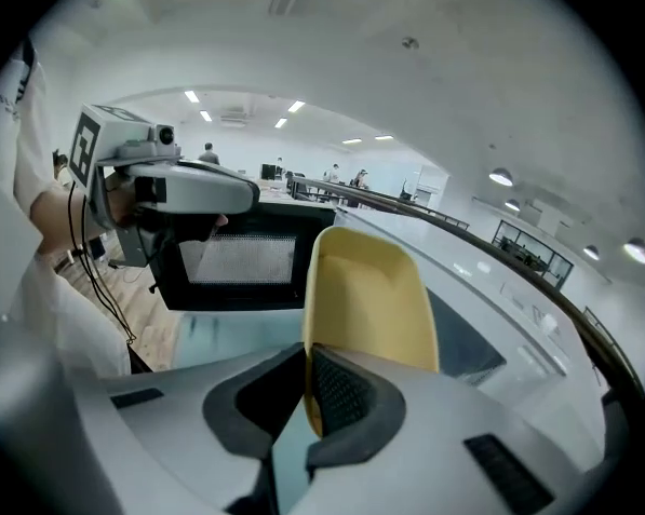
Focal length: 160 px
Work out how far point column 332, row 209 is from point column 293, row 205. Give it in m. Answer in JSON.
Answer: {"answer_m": 0.07}
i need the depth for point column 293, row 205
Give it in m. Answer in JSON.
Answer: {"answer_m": 0.24}
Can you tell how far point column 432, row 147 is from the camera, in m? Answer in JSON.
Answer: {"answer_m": 2.72}
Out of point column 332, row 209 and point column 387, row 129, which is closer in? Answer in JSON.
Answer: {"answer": "point column 332, row 209"}
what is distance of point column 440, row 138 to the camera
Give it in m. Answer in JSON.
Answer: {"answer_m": 2.58}
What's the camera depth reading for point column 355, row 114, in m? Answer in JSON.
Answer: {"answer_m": 2.02}
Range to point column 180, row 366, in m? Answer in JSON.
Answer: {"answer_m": 0.20}
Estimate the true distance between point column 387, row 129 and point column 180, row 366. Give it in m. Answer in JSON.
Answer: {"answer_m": 3.46}
